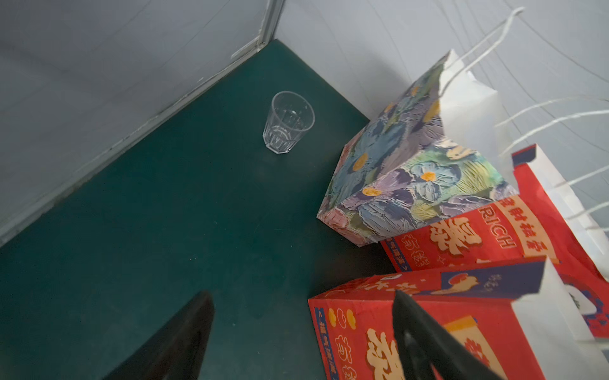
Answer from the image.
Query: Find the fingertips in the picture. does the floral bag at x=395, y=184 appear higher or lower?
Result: In the picture, the floral bag at x=395, y=184 appears higher than the fingertips.
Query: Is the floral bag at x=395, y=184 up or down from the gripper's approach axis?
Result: In gripper coordinates, the vertical direction toward the floral bag at x=395, y=184 is down.
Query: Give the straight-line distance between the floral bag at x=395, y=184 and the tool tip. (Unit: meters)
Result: The fingertips are 0.226 meters from the floral bag at x=395, y=184.
